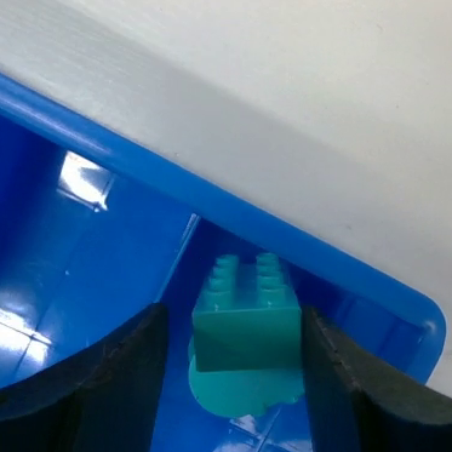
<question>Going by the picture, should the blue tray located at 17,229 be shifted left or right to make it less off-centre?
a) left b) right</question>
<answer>b</answer>
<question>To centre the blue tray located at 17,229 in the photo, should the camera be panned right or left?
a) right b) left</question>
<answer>b</answer>
